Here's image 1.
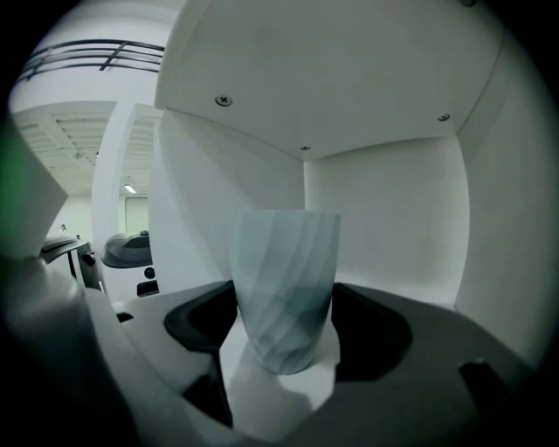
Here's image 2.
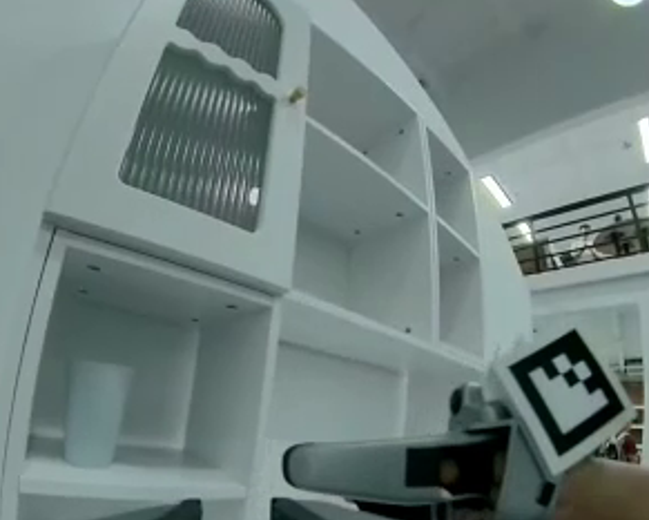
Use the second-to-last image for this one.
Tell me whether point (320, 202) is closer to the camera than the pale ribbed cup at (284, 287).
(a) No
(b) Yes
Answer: (a) No
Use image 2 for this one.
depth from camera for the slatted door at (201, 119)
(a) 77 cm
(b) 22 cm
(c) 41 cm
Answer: (c) 41 cm
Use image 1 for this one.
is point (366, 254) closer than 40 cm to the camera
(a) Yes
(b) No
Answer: (a) Yes
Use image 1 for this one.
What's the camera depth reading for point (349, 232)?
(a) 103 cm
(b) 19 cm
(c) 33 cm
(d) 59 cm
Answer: (b) 19 cm
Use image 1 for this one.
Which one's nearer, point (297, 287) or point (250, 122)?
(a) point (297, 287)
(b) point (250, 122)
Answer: (a) point (297, 287)
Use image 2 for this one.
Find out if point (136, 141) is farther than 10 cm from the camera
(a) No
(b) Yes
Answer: (b) Yes
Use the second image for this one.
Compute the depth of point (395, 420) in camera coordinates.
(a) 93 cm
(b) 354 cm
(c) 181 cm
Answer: (a) 93 cm
